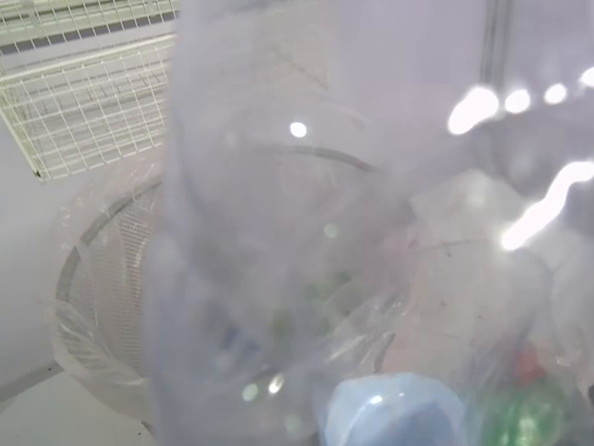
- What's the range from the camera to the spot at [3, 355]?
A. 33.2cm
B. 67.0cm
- B
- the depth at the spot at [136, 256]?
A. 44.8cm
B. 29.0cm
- A
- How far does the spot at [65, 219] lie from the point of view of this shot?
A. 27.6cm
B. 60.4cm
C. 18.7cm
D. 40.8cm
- D
